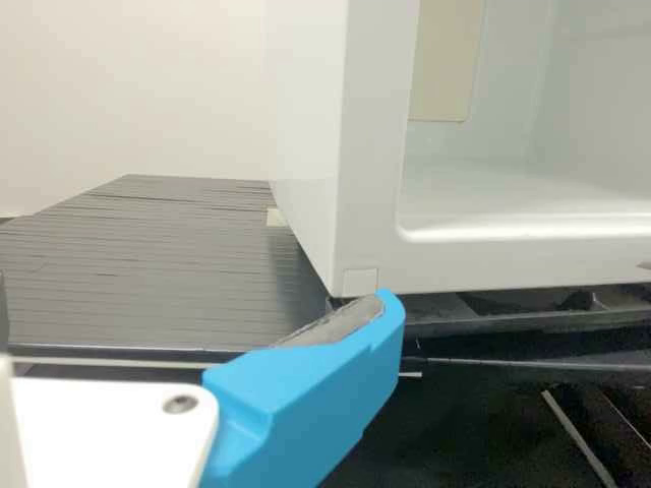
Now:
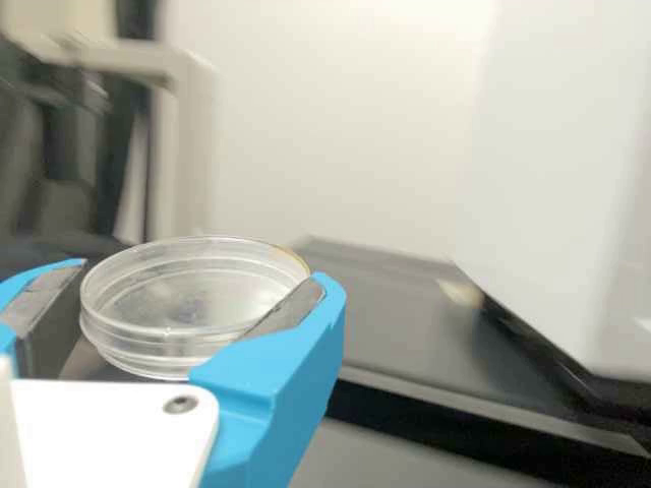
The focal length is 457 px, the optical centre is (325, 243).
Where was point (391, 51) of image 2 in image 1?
out of view
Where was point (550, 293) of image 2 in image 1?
[309, 203]
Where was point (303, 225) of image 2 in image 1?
[120, 161]
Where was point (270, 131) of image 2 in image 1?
[50, 48]
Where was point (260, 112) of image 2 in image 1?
[33, 24]
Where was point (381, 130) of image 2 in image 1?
[189, 34]
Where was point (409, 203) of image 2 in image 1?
[238, 120]
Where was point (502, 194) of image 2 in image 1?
[278, 87]
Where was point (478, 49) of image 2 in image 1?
out of view
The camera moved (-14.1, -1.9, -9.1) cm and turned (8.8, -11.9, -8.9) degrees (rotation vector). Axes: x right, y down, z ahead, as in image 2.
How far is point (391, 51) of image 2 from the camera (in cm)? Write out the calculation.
Match in image 1: out of view, so can't triangulate
Depth by eye ≈ 100.0 cm
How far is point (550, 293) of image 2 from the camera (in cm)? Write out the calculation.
Match in image 1: (309, 203)
Lens distortion: small
Corrected for the turn = (309, 203) rotated by (-8.8, 11.9, 8.9) degrees = (405, 279)
Disparity in x = 405 − 550 = -145 px
Pixels from centre = 405 − 325 = 80 px
Depth = (focal length × move right − pixels from centre × move ahead) ÷ disparity = (457 × (-14.1) − 80 × (-9.1)) ÷ (-145) = (-6443.7 − (-728)) ÷ (-145) = -5715.7 ÷ (-145) = 39.4 cm
